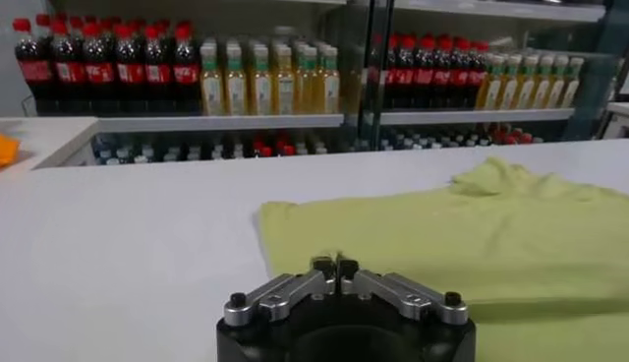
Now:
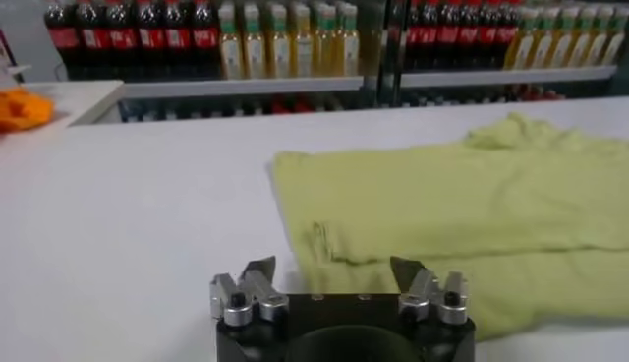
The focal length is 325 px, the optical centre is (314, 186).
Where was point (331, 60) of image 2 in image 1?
[312, 98]
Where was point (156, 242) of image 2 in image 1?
[131, 310]
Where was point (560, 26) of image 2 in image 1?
[524, 71]
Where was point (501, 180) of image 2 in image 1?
[491, 229]
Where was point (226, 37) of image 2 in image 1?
[207, 74]
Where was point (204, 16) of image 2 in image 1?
[186, 53]
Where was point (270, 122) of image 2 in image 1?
[253, 166]
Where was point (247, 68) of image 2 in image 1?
[227, 104]
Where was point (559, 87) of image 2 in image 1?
[525, 125]
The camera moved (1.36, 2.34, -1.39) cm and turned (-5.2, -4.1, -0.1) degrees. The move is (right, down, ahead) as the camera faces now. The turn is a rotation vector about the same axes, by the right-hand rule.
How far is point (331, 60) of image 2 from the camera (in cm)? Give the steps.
In image 1: (312, 98)
Lens distortion: small
Corrected for the turn = (312, 98) rotated by (5.2, 4.1, 0.1) degrees = (336, 65)
Parallax in x = 336 − 331 = 5 px, too small to triangulate
Estimated depth ≈ 101.7 cm
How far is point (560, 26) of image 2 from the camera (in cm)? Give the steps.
In image 1: (524, 71)
Lens distortion: small
Corrected for the turn = (524, 71) rotated by (5.2, 4.1, 0.1) degrees = (568, 30)
Parallax in x = 568 − 560 = 8 px, too small to triangulate
Estimated depth ≈ 111.0 cm
